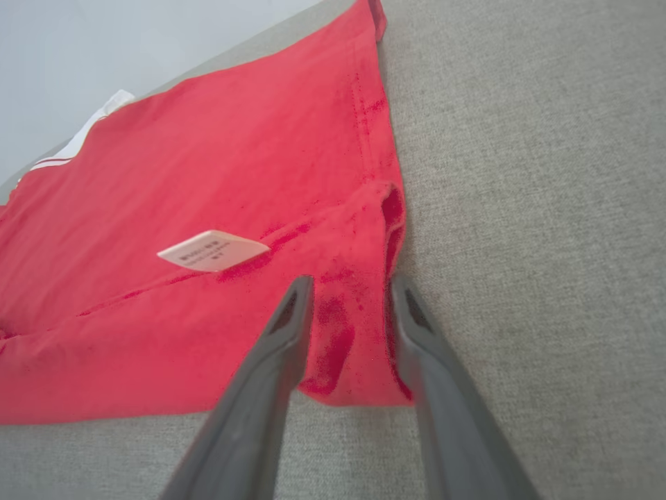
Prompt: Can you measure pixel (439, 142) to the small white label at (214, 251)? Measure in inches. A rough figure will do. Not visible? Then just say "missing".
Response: ~4 inches.

